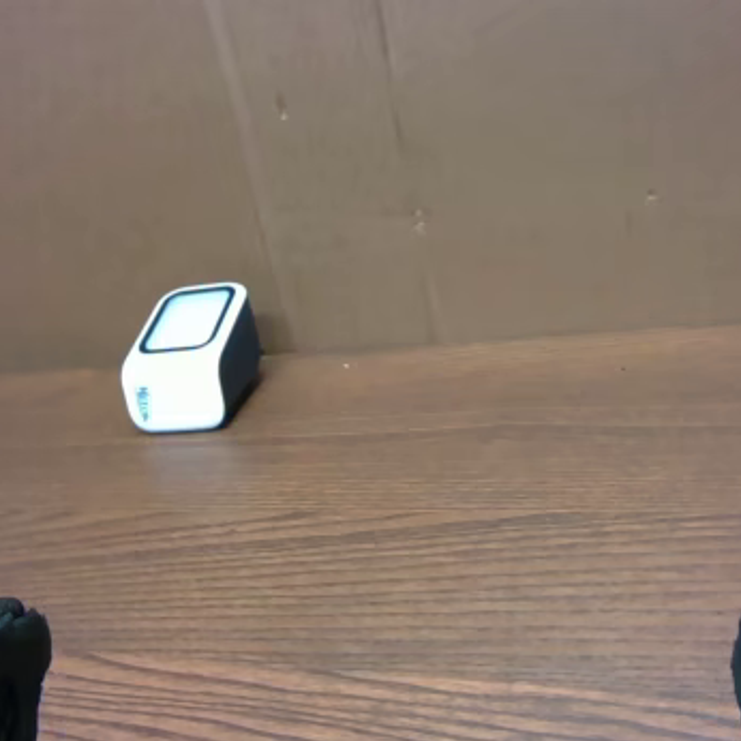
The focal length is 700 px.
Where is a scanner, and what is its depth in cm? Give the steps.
Location: (189, 356)
Edges: (126, 361), (261, 354)
Span in pixels = √((261 − 126)² + (361 − 354)²) = 135 px
Physical span ≈ 11.4 cm
Depth = focal length × physical span ÷ span in pixels = 700 × 11.4 ÷ 135 = 59.1 cm
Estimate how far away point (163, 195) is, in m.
0.659
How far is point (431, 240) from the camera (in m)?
0.613
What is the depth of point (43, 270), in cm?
73.9
